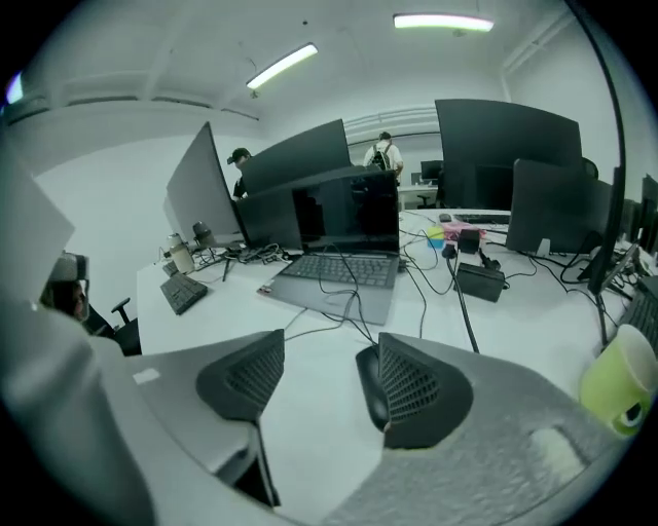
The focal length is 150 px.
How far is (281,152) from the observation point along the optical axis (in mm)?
598

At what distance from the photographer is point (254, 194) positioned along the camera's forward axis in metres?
0.559

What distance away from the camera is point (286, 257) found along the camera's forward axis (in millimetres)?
515

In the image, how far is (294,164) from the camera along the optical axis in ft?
1.986

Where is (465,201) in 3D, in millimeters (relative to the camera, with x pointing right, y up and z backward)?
(442, 185, -394)

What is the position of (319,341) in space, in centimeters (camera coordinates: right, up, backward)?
(-1.6, -12.8, -22.3)

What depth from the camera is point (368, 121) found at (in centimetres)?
208.7

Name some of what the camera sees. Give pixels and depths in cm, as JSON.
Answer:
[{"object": "computer mouse", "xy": [369, 388], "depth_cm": 13.7}]

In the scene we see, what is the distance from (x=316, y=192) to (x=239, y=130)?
12.058 feet

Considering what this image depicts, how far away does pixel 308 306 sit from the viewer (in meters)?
0.292

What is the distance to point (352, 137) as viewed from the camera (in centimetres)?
249.9

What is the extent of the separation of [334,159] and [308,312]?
21.85 inches

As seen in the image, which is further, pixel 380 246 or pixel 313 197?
pixel 313 197

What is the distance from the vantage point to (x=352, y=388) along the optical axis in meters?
0.151

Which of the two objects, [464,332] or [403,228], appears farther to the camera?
[403,228]

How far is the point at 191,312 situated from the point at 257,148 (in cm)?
388.4

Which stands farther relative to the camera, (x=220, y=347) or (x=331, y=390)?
(x=331, y=390)

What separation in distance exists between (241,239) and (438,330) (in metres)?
0.495
